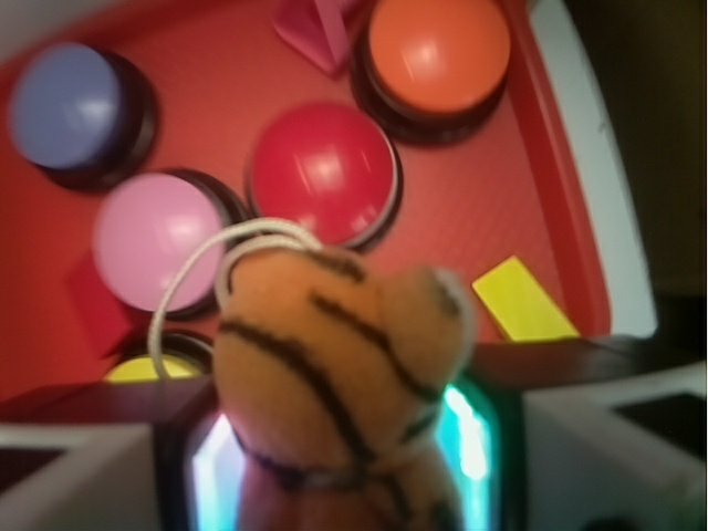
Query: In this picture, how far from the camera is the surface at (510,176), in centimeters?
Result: 20.6
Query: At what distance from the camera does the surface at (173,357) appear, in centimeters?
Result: 18.9
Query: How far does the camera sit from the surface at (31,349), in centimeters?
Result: 22.0
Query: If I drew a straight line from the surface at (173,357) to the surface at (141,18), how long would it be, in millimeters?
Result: 203
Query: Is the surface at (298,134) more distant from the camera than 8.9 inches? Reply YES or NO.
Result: NO.
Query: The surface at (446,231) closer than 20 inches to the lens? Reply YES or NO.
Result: YES.
